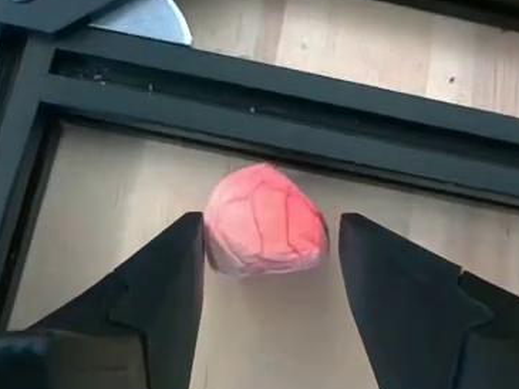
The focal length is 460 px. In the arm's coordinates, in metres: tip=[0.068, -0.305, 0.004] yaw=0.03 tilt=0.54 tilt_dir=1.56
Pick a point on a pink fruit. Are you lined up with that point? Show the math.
Pink fruit: at (265, 225)
Going straight down, the gripper lands at: (285, 234)
Gap right in the image: about -0.005 m
Gap up in the image: about 0.002 m
Image right, in the arm's axes = (cos(yaw), sin(yaw)) = (cos(0.03), sin(0.03)) = (1.000, 0.030)
Image up, in the arm's axes = (-sin(yaw), cos(yaw)) = (-0.030, 1.000)
Move = gap right * image right + gap up * image up = -0.005 * (1.000, 0.030) + 0.002 * (-0.030, 1.000) = (-0.005, 0.002) m
Target = tip + move = (0.068, -0.305) + (-0.005, 0.002) = (0.063, -0.303) m
Distance to move = sqrt((-0.005)^2 + 0.002^2) = 0.005 m
Lined up (within 0.02 m)? 0.005 < 0.02, so yes
